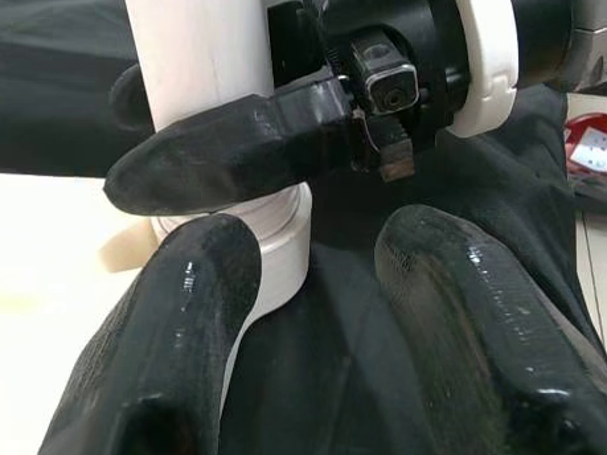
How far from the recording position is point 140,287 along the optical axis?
2.74 inches

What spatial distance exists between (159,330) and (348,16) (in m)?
0.098

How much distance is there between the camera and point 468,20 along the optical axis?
0.425ft

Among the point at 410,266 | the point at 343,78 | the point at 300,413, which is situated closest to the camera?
the point at 410,266

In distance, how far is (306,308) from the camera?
0.210m

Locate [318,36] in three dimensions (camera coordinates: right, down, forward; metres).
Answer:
(0.004, -0.050, 0.139)

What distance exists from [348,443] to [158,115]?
0.390 feet

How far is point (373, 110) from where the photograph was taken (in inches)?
5.11

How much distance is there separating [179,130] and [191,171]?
0.011m

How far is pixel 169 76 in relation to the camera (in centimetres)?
13.5

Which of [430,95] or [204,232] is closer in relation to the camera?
[204,232]

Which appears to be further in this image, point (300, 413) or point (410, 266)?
point (300, 413)

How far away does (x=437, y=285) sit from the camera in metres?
0.073

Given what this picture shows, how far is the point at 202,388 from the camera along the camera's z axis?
0.060 m

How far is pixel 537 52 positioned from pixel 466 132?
0.029 m

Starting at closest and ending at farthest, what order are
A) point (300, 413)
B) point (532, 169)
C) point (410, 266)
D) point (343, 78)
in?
point (410, 266) → point (343, 78) → point (300, 413) → point (532, 169)

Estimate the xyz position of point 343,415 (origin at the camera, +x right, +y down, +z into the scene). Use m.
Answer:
(0.013, 0.063, 0.183)

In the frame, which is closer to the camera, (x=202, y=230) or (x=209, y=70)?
(x=202, y=230)

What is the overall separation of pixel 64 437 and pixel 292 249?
0.426 ft

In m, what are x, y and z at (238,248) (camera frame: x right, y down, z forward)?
(-0.011, 0.003, 0.088)

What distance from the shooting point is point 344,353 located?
0.649ft

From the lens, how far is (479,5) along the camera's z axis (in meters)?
0.131

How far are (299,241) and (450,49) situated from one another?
0.081m
